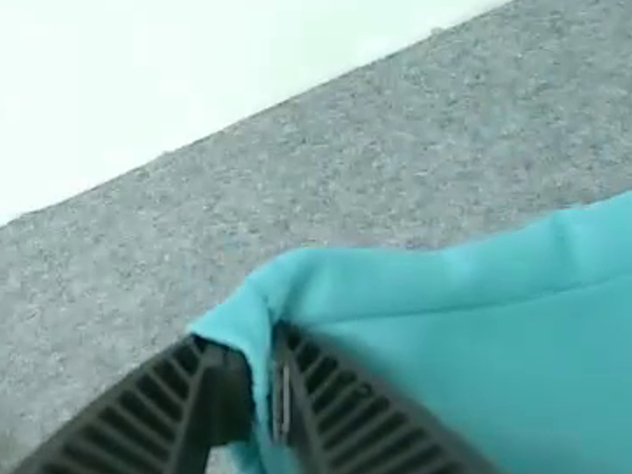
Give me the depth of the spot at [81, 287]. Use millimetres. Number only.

495

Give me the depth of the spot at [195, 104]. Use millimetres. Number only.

550

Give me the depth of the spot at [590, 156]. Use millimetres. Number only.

469

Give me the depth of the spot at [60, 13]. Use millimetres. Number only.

475

